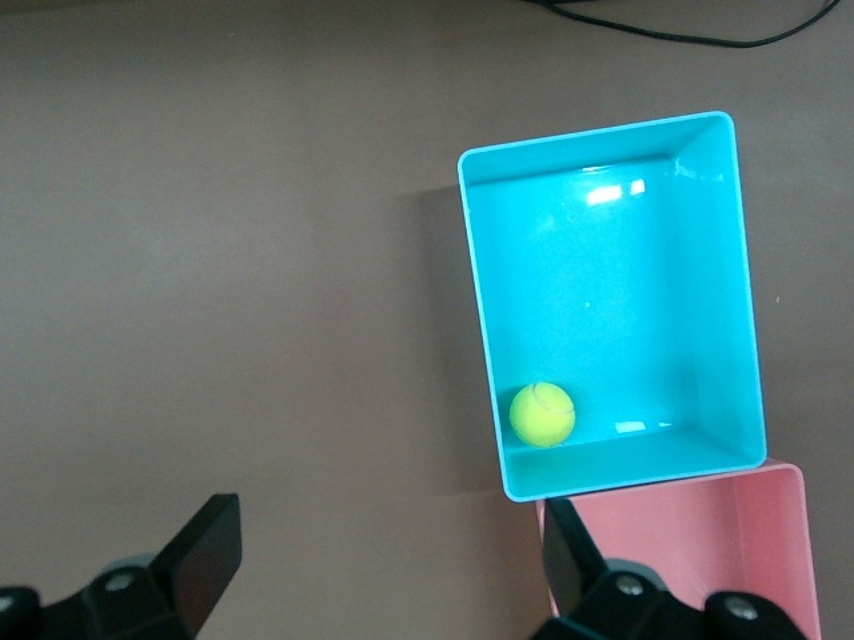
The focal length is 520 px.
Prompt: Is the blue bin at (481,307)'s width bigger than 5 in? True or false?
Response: True

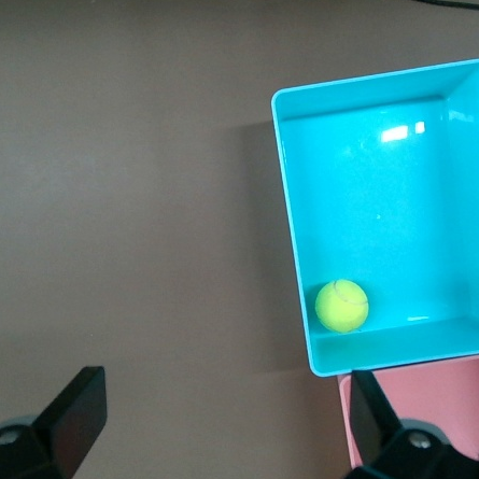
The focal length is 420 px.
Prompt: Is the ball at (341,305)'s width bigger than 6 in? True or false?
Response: False

